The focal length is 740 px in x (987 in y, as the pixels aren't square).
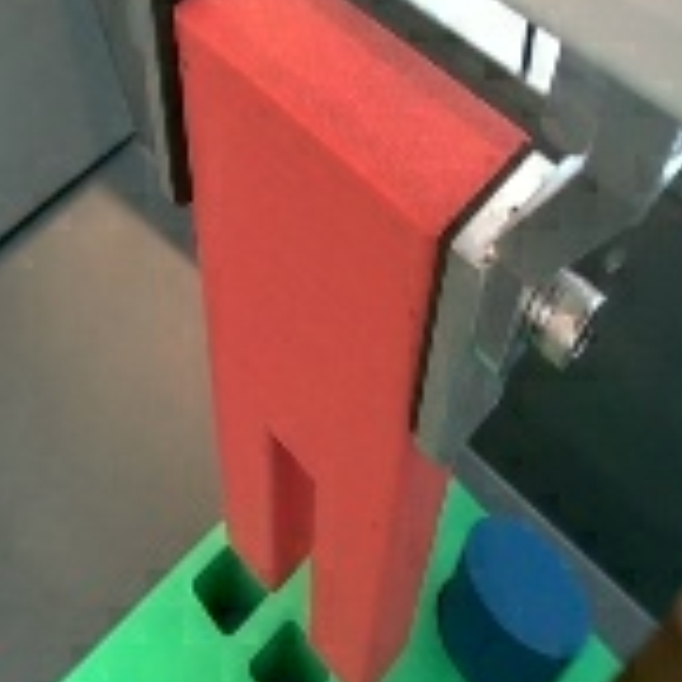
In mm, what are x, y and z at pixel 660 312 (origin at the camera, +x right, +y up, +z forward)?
(145, 9, 348)

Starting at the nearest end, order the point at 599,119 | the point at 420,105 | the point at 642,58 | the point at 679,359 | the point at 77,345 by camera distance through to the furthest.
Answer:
the point at 642,58
the point at 599,119
the point at 420,105
the point at 679,359
the point at 77,345

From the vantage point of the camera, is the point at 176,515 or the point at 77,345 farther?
the point at 77,345

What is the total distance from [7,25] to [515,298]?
18.55 inches

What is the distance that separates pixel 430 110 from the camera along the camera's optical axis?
118 millimetres

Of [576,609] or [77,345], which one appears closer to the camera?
[576,609]

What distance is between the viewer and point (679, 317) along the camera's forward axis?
13.55 inches

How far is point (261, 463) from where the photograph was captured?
0.195m

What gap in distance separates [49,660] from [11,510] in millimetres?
71

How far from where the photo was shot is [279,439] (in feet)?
0.585

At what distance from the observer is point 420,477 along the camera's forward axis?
155mm

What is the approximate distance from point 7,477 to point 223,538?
5.65 inches

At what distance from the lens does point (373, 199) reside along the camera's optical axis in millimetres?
112

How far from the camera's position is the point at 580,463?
39.4cm

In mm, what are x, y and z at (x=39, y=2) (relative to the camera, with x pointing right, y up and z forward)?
(-203, 171, 493)

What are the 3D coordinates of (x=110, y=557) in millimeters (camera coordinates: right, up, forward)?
(-122, -86, 375)

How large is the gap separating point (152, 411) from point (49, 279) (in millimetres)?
106

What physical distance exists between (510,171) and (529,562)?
20.2cm

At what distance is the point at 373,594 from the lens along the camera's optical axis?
17.8 centimetres

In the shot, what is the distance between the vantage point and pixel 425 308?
0.378 ft

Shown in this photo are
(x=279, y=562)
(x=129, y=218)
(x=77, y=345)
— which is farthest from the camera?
(x=129, y=218)

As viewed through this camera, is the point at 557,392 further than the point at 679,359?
Yes

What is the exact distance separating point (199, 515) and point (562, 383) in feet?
0.651
